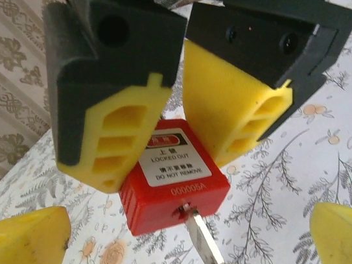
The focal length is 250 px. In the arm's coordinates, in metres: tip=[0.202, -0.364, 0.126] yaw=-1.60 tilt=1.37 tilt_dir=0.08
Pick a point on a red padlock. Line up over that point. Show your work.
Red padlock: at (173, 186)
Going straight down, the gripper lands at: (189, 217)
Error right in the picture ≈ 0.001 m
Error up in the picture ≈ 0.004 m
Picture right, in the arm's axes = (cos(yaw), sin(yaw)) = (cos(-1.60), sin(-1.60)) = (-0.029, -1.000)
Picture up, in the arm's axes = (-sin(yaw), cos(yaw)) = (1.000, -0.029)
Move = error right · picture right + error up · picture up = 0.001 · (-0.029, -1.000) + 0.004 · (1.000, -0.029) = (0.004, -0.001) m
Target = tip + move = (0.202, -0.364) + (0.004, -0.001) = (0.206, -0.365) m
Length of the move = √(0.004² + (-0.001)²) = 0.004 m
Lined up before the move (within 0.02 m)? 0.004 < 0.02, so yes
